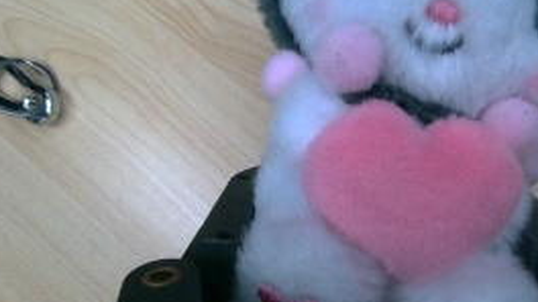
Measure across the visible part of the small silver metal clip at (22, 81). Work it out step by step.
Actual span ≈ 2.6 cm
Endpoints: (13, 114), (29, 61)
Span in the image = √((29 − 13)² + (114 − 61)²) = 55 px
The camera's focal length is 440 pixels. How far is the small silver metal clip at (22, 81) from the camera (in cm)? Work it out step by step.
Depth = focal length × actual span ÷ span in the image = 440 × 2.6 ÷ 55 = 20.8 cm
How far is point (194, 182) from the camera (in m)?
0.198
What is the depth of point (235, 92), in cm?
19.8
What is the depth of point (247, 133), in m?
0.196
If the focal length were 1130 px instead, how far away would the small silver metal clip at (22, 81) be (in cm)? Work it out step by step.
Depth = focal length × actual span ÷ span in the image = 1130 × 2.6 ÷ 55 = 53.4 cm
